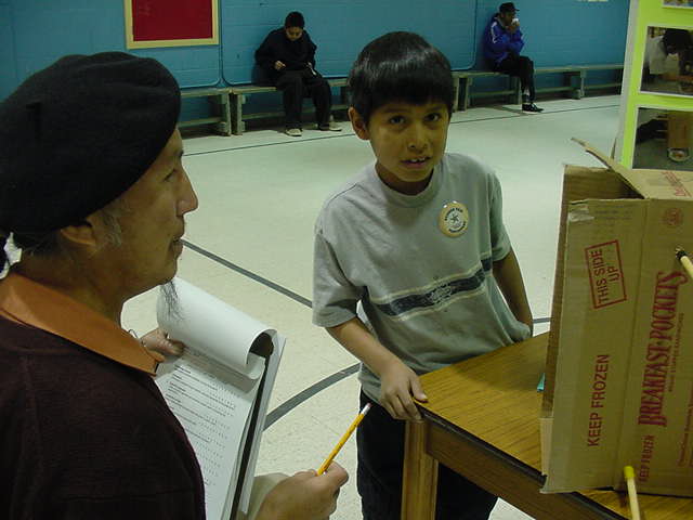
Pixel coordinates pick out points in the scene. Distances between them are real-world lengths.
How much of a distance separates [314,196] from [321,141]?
1861mm

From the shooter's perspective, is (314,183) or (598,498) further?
(314,183)

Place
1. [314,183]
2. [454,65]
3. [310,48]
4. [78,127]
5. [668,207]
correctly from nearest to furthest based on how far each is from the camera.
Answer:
[78,127] < [668,207] < [314,183] < [310,48] < [454,65]

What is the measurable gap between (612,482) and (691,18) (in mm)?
1806

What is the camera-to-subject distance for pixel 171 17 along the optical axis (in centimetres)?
642

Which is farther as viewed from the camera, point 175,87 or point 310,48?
point 310,48

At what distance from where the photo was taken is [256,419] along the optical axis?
41.7 inches

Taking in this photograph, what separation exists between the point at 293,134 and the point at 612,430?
240 inches

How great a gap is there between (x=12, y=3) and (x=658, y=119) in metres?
4.80

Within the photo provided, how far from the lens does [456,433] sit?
1172mm

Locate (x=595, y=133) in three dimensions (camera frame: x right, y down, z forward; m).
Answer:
(2.24, -1.13, 7.18)

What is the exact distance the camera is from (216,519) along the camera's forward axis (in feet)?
3.37

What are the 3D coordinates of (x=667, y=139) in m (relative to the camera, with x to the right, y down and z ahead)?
(1.03, -0.39, 2.57)

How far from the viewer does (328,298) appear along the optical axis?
1379 millimetres

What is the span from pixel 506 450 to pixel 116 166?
652 mm

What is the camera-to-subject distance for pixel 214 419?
1092mm

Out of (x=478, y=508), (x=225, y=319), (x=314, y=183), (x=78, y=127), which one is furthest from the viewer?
(x=314, y=183)

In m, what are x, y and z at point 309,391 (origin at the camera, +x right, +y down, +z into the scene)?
(-0.12, 0.42, 2.56)

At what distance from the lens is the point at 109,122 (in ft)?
2.44

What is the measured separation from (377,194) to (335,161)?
14.7 ft

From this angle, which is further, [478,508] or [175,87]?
[478,508]

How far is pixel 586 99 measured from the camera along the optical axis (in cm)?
952

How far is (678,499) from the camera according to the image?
0.98 meters
